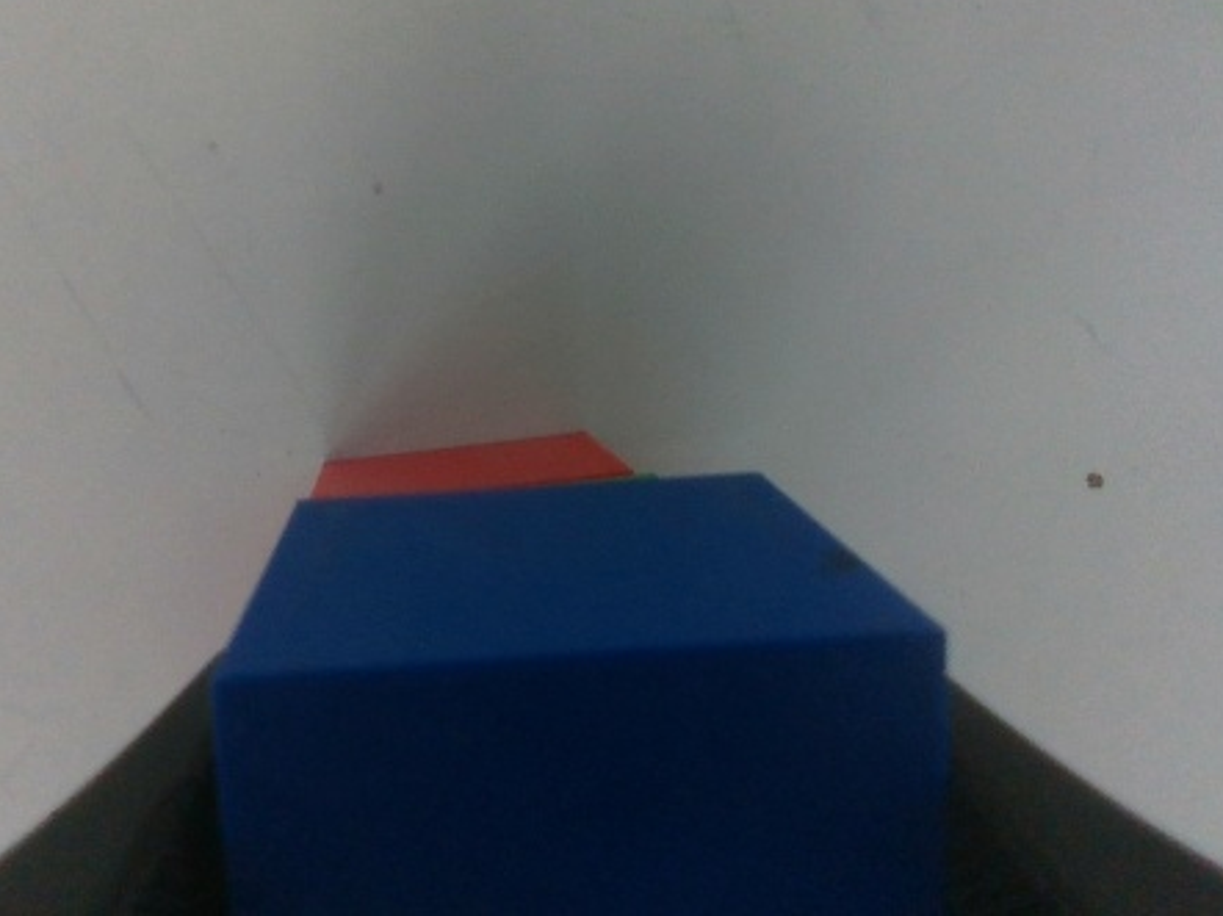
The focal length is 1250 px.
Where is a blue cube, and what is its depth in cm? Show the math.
Position in the image: (585, 704)
Opposite edges: (214, 695), (944, 695)
Size in pixels = 944 - 214 = 730 px
True size ≈ 5.7 cm
Distance from the camera = focal length · true size / size in pixels = 1250 · 5.7 / 730 = 9.8 cm
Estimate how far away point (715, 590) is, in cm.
10.5
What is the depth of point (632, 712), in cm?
9.3
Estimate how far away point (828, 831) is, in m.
0.096
